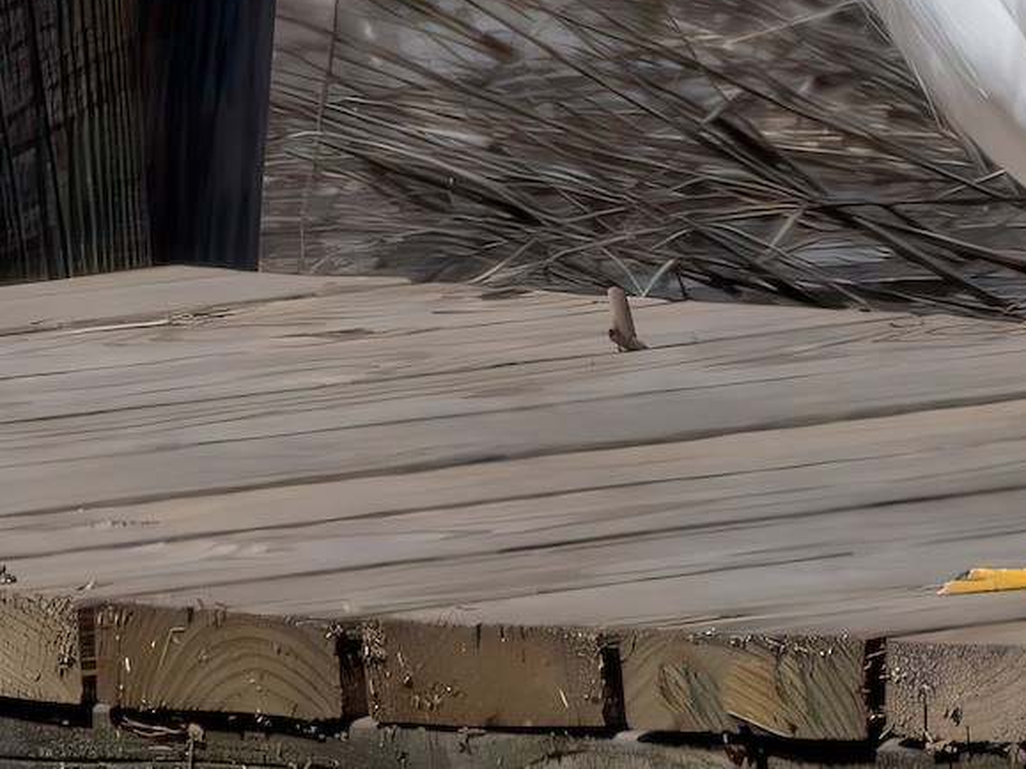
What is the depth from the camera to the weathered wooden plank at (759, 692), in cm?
1524.3
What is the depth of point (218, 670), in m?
15.322
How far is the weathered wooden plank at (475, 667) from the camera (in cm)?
1528.1
